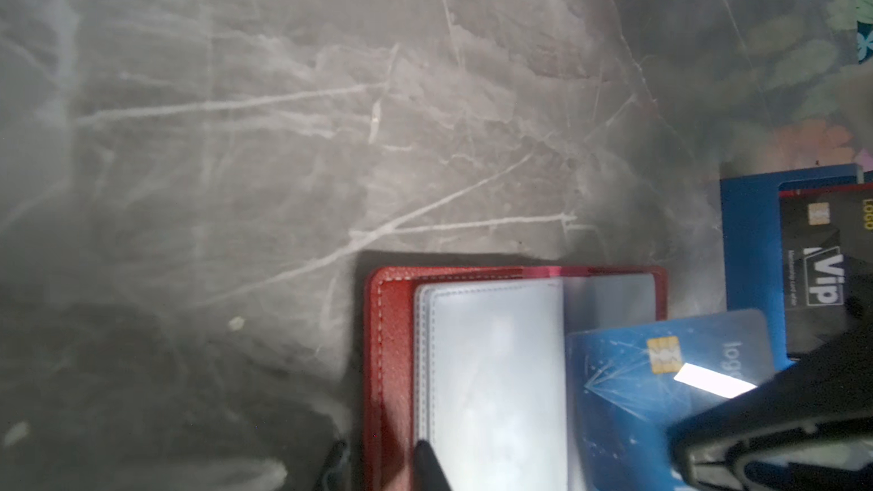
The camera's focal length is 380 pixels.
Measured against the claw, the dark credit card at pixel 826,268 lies right.
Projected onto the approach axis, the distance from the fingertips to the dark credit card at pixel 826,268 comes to 0.115 m.
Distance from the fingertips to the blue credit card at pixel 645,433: 0.086 m.
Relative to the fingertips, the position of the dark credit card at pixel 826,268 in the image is higher.
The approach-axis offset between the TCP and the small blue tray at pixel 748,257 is 0.128 m.
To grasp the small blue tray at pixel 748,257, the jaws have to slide right.
